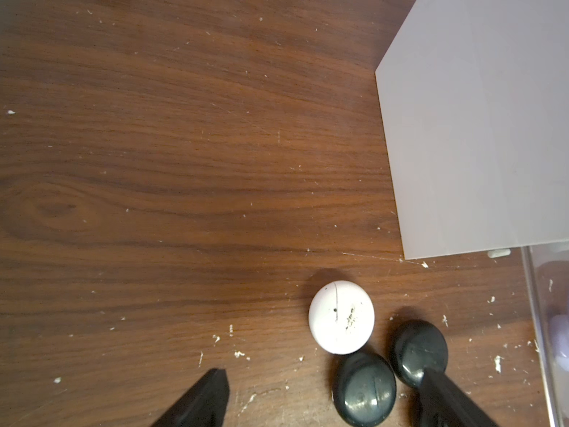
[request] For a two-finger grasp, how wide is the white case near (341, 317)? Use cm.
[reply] 4.8 cm wide.
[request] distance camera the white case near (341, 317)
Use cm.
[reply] It's about 17.2 cm away.
